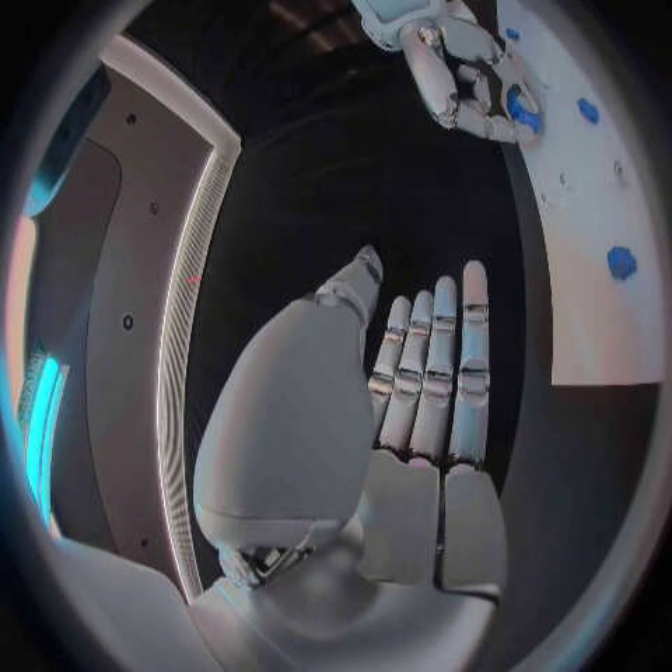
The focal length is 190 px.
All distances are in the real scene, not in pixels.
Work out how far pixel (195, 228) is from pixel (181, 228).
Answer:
10.1 centimetres
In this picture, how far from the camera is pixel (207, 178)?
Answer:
102.9 centimetres
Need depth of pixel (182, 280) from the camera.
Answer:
95.4 centimetres
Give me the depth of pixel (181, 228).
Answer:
92.0 centimetres
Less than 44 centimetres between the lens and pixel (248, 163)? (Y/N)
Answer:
N
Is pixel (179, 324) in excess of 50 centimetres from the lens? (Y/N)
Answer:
Y
